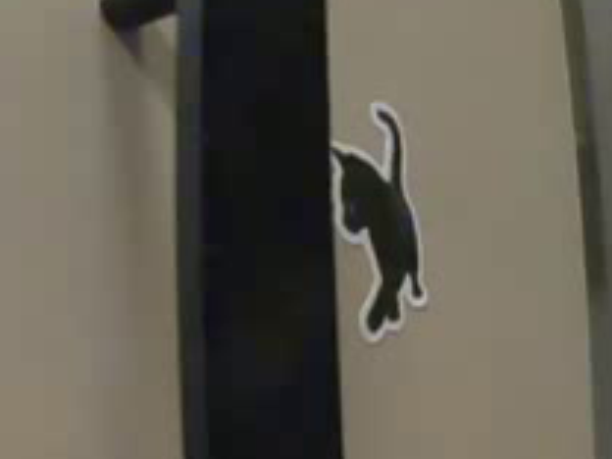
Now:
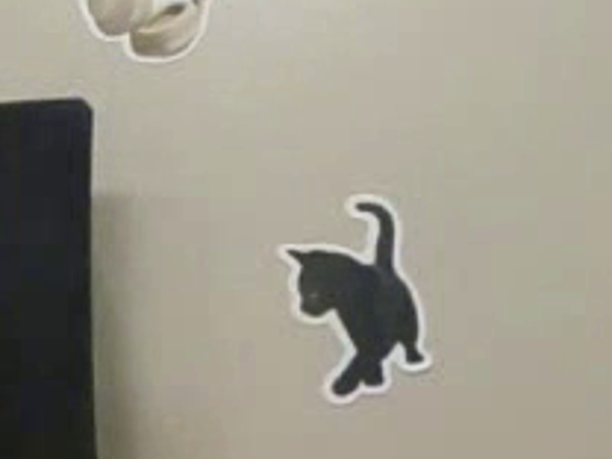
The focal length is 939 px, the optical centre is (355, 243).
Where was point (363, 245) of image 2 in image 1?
moved
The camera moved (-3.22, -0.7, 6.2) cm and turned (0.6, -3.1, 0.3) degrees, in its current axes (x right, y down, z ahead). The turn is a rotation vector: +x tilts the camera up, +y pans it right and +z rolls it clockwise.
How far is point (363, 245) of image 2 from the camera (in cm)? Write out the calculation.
In image 1: it moved, so can't triangulate
Estimated depth ~ 27.4 cm
